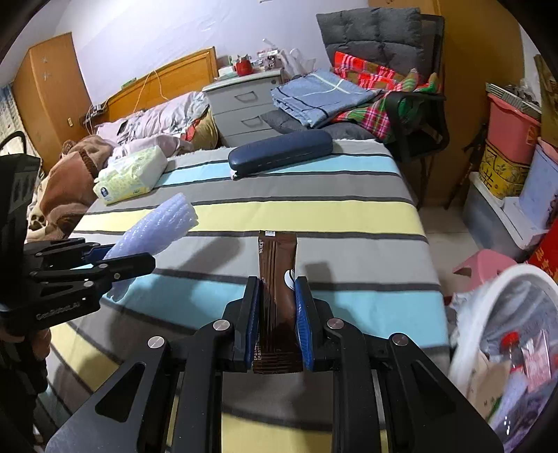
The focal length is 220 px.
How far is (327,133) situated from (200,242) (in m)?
0.226

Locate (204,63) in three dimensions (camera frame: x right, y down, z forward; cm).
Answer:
(-44.4, -107.9, 102.0)

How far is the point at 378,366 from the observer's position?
6.1 centimetres

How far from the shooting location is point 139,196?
0.314 metres

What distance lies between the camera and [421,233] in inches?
6.56

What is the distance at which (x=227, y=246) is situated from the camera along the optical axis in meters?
0.200

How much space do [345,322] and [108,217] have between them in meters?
0.391

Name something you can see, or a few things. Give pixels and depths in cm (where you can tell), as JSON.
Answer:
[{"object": "white trash bin", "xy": [488, 285]}, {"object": "brown sachet", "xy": [277, 258], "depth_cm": 12.8}]

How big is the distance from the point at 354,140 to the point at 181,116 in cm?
99.9

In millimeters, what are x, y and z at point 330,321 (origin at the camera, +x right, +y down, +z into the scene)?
(23, 36, 77)

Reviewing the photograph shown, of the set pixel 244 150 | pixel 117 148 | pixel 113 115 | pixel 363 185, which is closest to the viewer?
pixel 363 185

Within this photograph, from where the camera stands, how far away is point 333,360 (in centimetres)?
6.3

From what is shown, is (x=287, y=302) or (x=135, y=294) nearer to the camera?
(x=287, y=302)

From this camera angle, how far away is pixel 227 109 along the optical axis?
939mm

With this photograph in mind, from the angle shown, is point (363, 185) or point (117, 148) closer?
point (363, 185)

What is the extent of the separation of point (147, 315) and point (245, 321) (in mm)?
137

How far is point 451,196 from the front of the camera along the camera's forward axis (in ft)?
2.408

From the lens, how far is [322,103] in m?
0.510
